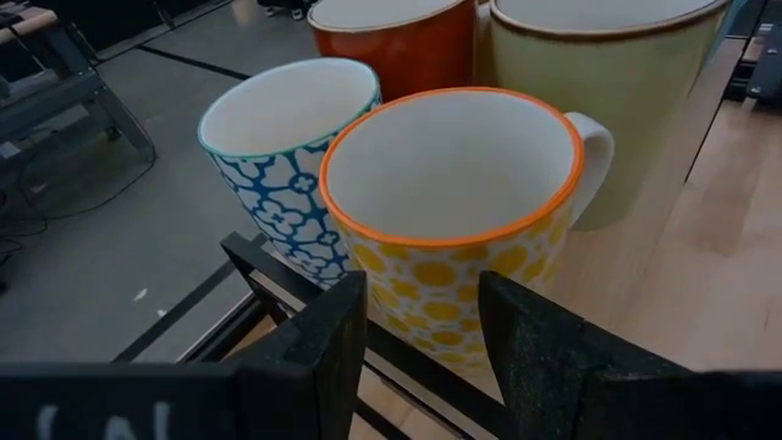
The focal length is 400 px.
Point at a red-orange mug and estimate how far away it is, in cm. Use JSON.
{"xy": [397, 43], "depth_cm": 18.7}
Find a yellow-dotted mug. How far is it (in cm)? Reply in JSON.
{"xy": [452, 220], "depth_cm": 16.7}
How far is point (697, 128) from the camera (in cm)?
27.1
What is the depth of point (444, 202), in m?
0.165
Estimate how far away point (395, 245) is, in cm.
10.7
